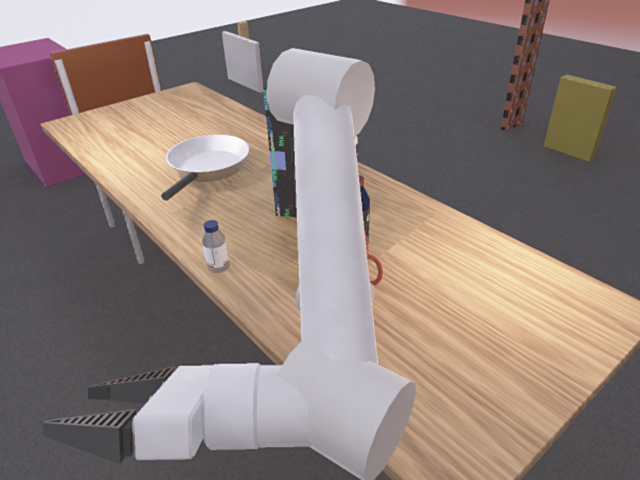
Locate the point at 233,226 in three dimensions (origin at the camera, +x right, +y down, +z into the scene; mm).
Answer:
(-213, -33, 1256)

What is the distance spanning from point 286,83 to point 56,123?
5.090ft

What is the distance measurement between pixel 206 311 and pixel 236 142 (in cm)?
78.0

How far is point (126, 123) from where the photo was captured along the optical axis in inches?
70.73

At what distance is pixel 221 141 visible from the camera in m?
1.59

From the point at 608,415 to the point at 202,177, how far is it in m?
1.45

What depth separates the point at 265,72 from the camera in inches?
173.84

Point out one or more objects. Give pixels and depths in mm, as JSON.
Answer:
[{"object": "pan", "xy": [205, 159], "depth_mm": 1545}]

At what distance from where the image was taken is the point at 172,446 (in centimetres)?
37.7

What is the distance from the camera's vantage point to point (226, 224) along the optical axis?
126.4 cm

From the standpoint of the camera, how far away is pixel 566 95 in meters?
2.88

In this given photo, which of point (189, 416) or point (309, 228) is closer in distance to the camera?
point (189, 416)

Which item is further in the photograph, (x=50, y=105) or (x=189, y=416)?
(x=50, y=105)

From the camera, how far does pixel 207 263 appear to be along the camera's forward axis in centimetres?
110.8

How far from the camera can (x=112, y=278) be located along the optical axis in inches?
87.63

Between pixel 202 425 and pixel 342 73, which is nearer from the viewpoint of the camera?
pixel 202 425

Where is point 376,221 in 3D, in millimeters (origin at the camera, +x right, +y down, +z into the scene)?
(139, -46, 1255)

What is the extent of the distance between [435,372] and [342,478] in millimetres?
758
